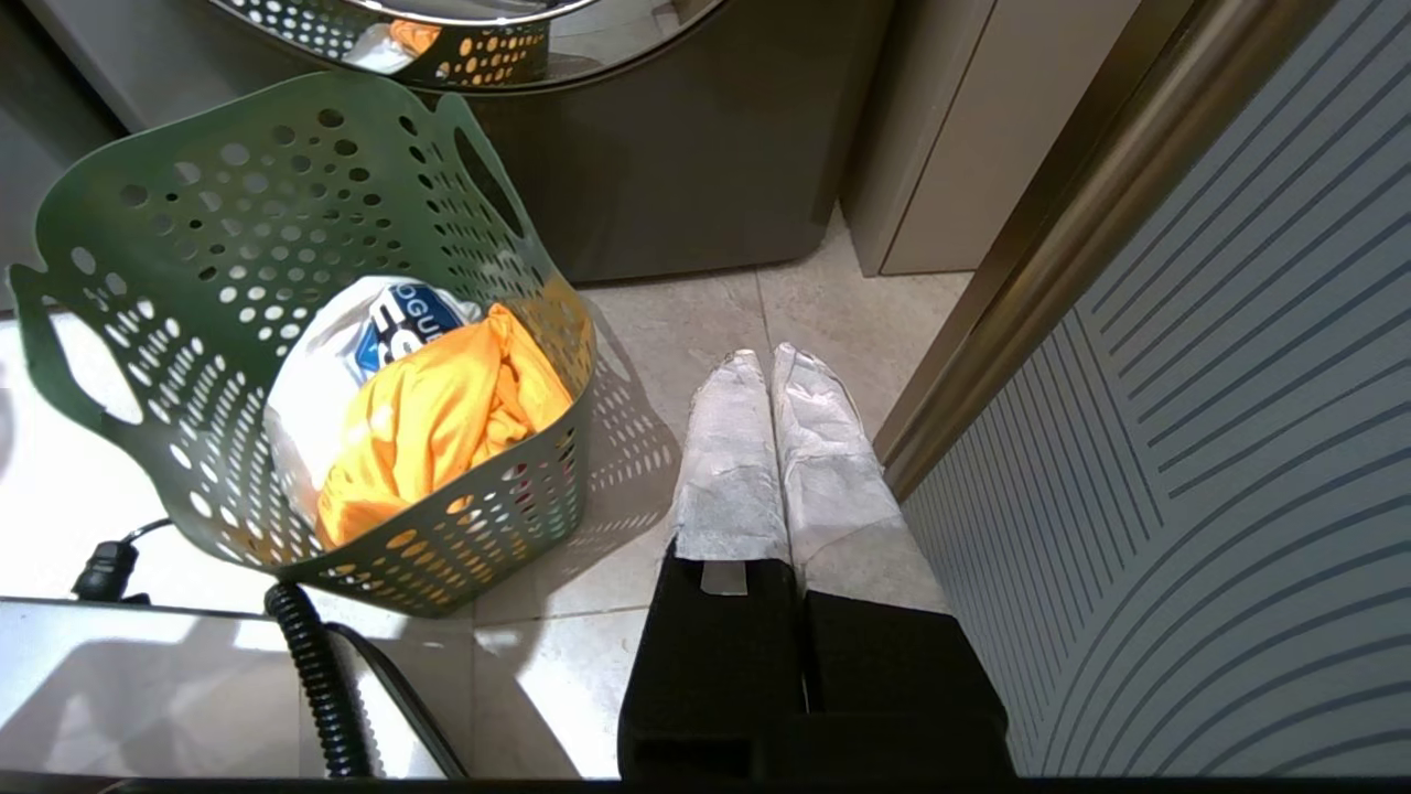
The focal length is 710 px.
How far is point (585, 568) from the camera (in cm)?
70.4
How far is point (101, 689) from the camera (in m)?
0.40
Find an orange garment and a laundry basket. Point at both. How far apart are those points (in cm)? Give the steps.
Orange garment: pixel (463, 398), depth ~ 60.4 cm
Laundry basket: pixel (321, 185), depth ~ 63.1 cm
Offset in the image plane ~ 23.4 cm
Depth offset = 63.1 - 60.4 = 2.7 cm
Distance = sqrt(offset in the image plane**2 + depth offset**2) = sqrt(23.4**2 + 2.7**2) = 23.6 cm
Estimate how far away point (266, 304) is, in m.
0.67
